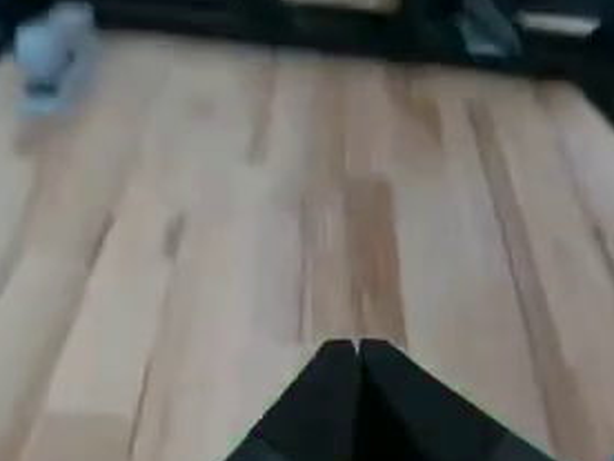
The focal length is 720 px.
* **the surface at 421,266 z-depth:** 44.1 centimetres
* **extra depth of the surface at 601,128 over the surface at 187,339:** 22.8 centimetres
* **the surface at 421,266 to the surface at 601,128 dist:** 26.0 centimetres
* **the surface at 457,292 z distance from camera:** 42.7 centimetres
